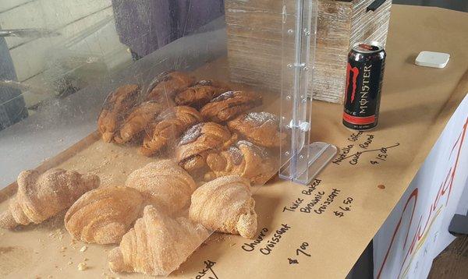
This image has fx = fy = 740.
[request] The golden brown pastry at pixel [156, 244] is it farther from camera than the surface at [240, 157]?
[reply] no
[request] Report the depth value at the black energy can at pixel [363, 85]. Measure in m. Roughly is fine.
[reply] I'd say 1.29 metres.
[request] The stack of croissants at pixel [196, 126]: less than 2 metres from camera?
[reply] yes
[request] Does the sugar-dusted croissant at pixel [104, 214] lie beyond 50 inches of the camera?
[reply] no
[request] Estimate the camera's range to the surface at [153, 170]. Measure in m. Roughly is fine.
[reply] 1.06 metres.
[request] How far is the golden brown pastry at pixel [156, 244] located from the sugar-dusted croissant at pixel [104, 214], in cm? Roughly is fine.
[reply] Roughly 9 centimetres.
